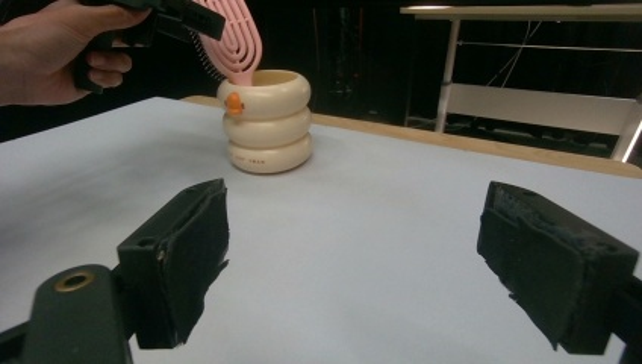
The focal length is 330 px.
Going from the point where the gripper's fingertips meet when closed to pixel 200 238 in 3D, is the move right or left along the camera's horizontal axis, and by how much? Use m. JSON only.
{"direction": "left", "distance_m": 0.037}

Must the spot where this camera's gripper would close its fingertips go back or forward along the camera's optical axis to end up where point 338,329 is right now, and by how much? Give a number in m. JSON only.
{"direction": "forward", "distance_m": 0.090}

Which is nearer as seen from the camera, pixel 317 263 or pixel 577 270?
pixel 577 270

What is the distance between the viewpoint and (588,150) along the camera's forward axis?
1729 millimetres

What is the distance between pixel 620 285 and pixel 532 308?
0.02 meters

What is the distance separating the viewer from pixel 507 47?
1647 millimetres

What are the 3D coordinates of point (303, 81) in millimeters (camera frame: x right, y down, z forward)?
(-19, -109, 360)

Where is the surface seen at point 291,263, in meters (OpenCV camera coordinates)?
(-0.022, 0.063, 0.253)

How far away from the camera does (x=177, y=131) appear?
50.3cm

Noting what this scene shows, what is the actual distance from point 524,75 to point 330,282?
187.6 cm

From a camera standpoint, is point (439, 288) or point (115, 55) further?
point (115, 55)

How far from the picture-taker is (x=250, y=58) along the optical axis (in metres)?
0.34

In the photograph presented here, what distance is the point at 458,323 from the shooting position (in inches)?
7.99

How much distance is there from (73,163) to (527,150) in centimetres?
60.8

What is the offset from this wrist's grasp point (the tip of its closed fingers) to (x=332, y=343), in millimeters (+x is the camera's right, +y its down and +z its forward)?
(-2, 90, 83)

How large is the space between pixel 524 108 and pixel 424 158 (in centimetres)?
141.0

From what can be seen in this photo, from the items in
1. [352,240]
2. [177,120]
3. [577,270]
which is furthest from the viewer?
[177,120]

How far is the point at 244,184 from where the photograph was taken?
35.9 centimetres

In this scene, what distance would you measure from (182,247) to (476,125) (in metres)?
2.22

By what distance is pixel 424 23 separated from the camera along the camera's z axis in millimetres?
1601

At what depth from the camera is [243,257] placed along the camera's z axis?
26.0 cm

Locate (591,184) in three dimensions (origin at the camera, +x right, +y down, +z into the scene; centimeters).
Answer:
(28.0, 0.3, 33.8)

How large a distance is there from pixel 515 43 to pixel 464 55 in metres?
0.24

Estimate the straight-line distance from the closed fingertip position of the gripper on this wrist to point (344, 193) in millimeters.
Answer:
225

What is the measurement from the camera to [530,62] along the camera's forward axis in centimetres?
163.8

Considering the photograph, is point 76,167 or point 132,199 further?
point 76,167

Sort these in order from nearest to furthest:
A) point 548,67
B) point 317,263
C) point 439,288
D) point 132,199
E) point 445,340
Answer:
point 445,340, point 439,288, point 317,263, point 132,199, point 548,67
